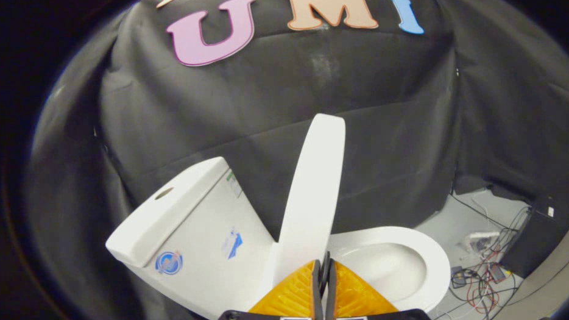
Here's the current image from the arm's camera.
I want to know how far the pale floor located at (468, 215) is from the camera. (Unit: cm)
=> 68.5 cm
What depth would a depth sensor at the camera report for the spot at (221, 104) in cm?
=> 60.4 cm
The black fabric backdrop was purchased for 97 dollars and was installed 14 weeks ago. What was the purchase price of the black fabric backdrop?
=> The black fabric backdrop was purchased for 97 dollars.
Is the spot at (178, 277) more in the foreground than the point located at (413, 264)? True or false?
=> true
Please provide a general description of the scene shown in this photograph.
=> A white toilet with blue stickers on its tank stands in front of a black fabric backdrop, with its lid raised. Large colourful letters are visible along the top, and a tangle of cables lies on the floor to the right. The orange-yellow fingers of a gripper extend into view from the bottom edge.
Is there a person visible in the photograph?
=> No, there is not.
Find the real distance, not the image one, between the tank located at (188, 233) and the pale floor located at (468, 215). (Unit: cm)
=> 121.1 cm
